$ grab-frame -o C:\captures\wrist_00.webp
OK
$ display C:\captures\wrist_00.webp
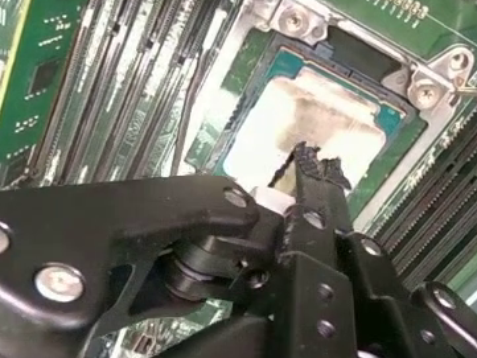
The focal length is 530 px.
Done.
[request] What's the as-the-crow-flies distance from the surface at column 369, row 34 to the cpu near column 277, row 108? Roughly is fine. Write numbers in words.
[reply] Three centimetres
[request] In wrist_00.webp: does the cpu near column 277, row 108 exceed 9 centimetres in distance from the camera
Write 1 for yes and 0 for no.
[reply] 1
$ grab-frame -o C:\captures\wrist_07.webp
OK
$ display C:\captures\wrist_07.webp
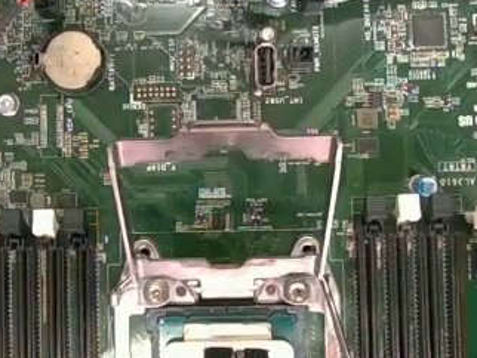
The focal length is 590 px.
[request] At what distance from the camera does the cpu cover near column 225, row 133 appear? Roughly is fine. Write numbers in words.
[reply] Twenty centimetres
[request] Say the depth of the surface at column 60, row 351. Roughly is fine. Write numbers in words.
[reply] Twenty centimetres
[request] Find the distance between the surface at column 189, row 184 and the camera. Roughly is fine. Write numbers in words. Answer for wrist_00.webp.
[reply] Eleven centimetres
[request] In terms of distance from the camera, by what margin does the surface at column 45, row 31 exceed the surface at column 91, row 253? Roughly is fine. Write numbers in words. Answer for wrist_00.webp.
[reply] Six centimetres
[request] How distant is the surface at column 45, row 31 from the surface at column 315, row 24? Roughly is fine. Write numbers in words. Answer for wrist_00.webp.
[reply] Seven centimetres
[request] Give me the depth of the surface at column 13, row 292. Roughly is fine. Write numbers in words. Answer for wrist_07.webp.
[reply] Twenty centimetres
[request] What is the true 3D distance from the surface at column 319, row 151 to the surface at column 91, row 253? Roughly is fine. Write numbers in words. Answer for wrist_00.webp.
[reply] Eleven centimetres
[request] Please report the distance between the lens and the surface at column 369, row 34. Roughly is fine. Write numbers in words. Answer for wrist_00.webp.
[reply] Sixteen centimetres
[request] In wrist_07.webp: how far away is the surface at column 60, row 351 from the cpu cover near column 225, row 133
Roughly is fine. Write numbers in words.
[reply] Nine centimetres
